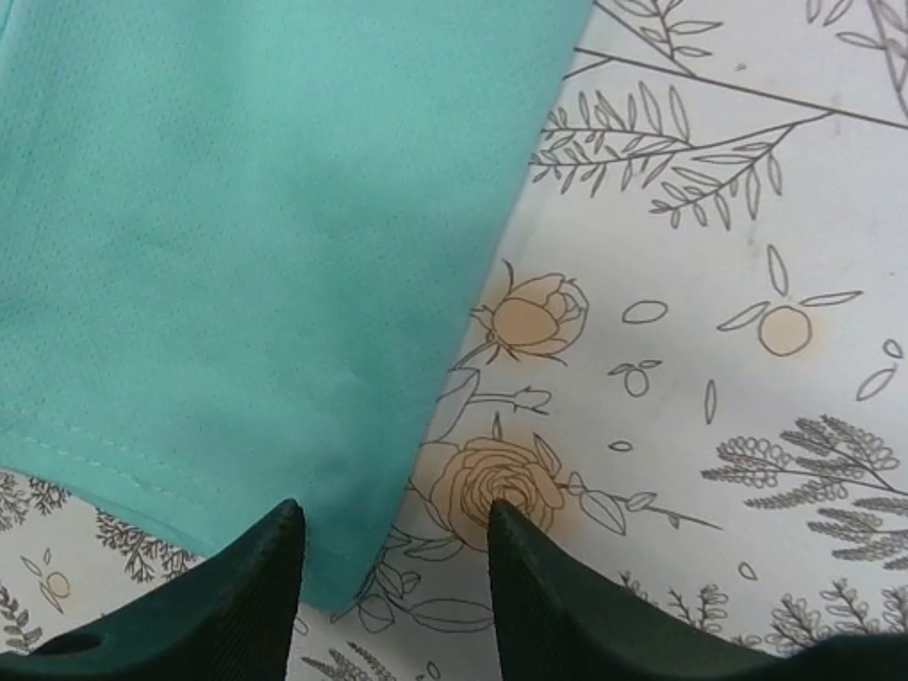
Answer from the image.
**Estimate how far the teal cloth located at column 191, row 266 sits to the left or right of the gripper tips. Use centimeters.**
Left 4.4 centimeters

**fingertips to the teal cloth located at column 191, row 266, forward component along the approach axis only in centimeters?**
Approx. 4.2 centimeters

